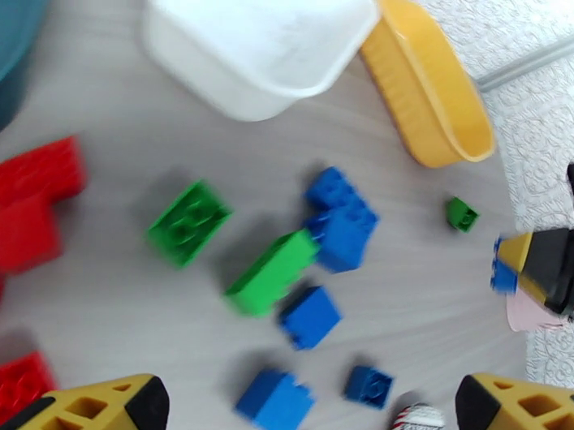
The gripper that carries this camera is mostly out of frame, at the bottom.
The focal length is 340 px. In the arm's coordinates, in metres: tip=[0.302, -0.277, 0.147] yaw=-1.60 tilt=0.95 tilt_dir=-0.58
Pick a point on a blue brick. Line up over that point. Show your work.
Blue brick: pixel (274, 403)
Going straight down, the gripper lands at: (176, 365)
Gap right in the image ≈ 0.053 m
Gap up in the image ≈ -0.021 m
Image right, in the arm's axes = (cos(yaw), sin(yaw)) = (cos(-1.60), sin(-1.60)) = (-0.029, -1.000)
Image up, in the arm's axes = (-sin(yaw), cos(yaw)) = (1.000, -0.029)
Move = gap right * image right + gap up * image up = 0.053 * (-0.029, -1.000) + (-0.021) * (1.000, -0.029) = (-0.023, -0.052) m
New position = tip + move = (0.302, -0.277) + (-0.023, -0.052) = (0.279, -0.329) m
Distance to move = sqrt((-0.023)^2 + (-0.052)^2) = 0.057 m
Already lined up (within 0.02 m)? 0.057 >= 0.02, so no
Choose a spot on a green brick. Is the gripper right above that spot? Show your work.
Green brick: pixel (460, 217)
Going straight down, the gripper lands at: (176, 365)
Gap right in the image ≈ 0.313 m
Gap up in the image ≈ 0.159 m
Image right, in the arm's axes = (cos(yaw), sin(yaw)) = (cos(-1.60), sin(-1.60)) = (-0.029, -1.000)
Image up, in the arm's axes = (-sin(yaw), cos(yaw)) = (1.000, -0.029)
Move = gap right * image right + gap up * image up = 0.313 * (-0.029, -1.000) + 0.159 * (1.000, -0.029) = (0.150, -0.318) m
New position = tip + move = (0.302, -0.277) + (0.150, -0.318) = (0.452, -0.595) m
Distance to move = sqrt(0.150^2 + (-0.318)^2) = 0.352 m
Lined up (within 0.02 m)? 0.352 >= 0.02, so no
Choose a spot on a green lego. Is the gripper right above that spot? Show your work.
Green lego: pixel (181, 232)
Going straight down, the gripper lands at: (176, 365)
Gap right in the image ≈ -0.007 m
Gap up in the image ≈ 0.081 m
Image right, in the arm's axes = (cos(yaw), sin(yaw)) = (cos(-1.60), sin(-1.60)) = (-0.029, -1.000)
Image up, in the arm's axes = (-sin(yaw), cos(yaw)) = (1.000, -0.029)
Move = gap right * image right + gap up * image up = -0.007 * (-0.029, -1.000) + 0.081 * (1.000, -0.029) = (0.081, 0.005) m
New position = tip + move = (0.302, -0.277) + (0.081, 0.005) = (0.383, -0.272) m
Distance to move = sqrt(0.081^2 + 0.005^2) = 0.081 m
Lined up (within 0.02 m)? 0.081 >= 0.02, so no
